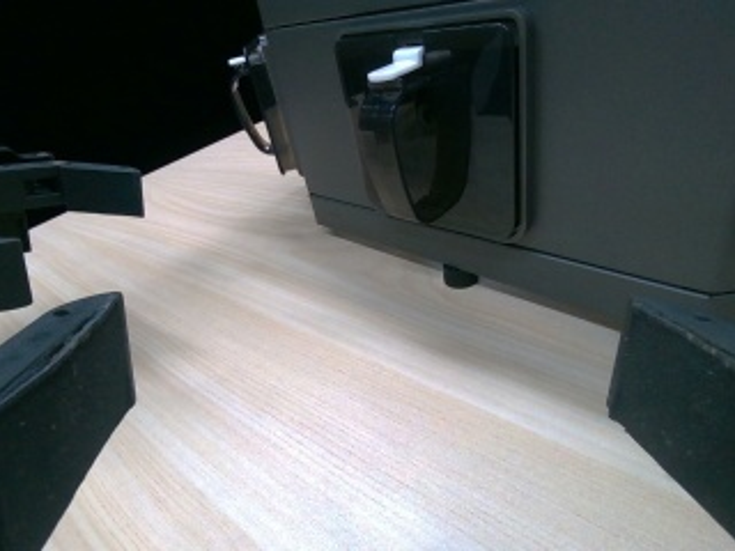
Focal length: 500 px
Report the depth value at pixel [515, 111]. roughly 15.9 cm
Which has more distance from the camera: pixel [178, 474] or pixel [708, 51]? pixel [178, 474]
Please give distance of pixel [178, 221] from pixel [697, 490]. roughly 35.4 cm
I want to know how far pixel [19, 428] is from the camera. roughly 5.8 cm
